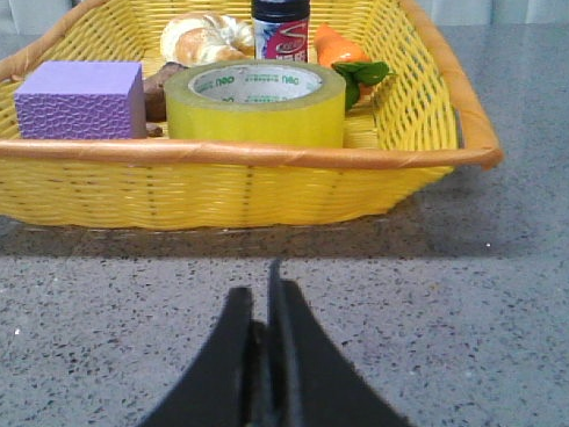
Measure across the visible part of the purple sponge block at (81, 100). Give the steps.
Actual size ~ 7.2 cm
Opposite edges: (14, 100), (144, 100)
Size in the image = 144 - 14 = 130 px
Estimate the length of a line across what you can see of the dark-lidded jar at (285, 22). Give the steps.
Actual size ~ 4.3 cm
Opposite edges: (254, 22), (308, 22)
Size in the image = 308 - 254 = 54 px
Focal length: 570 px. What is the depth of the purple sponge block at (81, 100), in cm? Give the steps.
Distance from the camera = focal length * actual size / size in the image = 570 * 7.2 / 130 = 31.6 cm
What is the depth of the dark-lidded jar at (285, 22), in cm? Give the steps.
Distance from the camera = focal length * actual size / size in the image = 570 * 4.3 / 54 = 45.4 cm
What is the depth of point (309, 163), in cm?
24.6
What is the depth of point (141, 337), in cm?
23.5
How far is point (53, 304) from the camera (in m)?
0.256
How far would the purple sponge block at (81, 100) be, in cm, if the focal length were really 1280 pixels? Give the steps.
Distance from the camera = focal length * actual size / size in the image = 1280 * 7.2 / 130 = 70.9 cm
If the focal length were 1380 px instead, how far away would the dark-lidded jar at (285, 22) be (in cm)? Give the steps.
Distance from the camera = focal length * actual size / size in the image = 1380 * 4.3 / 54 = 109.9 cm
